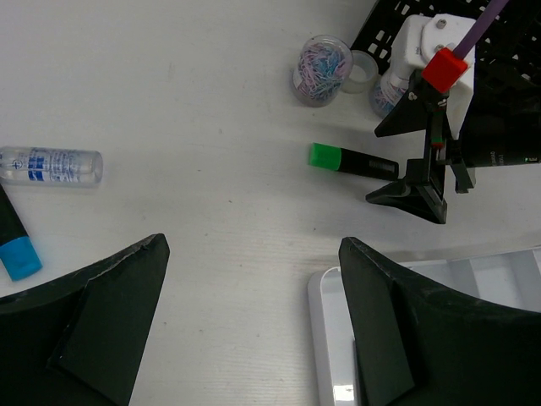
The surface at column 267, row 362 and the surface at column 210, row 130 differ in depth, and the closer of them is the surface at column 267, row 362.
Looking through the camera, the blue-capped marker seen at column 17, row 246 is about 29.2 cm away.
As for the surface at column 418, row 221 and the surface at column 445, row 83, the farther away is the surface at column 418, row 221.
The depth of the surface at column 484, row 198 is 40.4 cm.
The scene depth at the surface at column 504, row 282 is 37.5 cm.
The surface at column 119, row 167 has a depth from the camera of 34.1 cm.
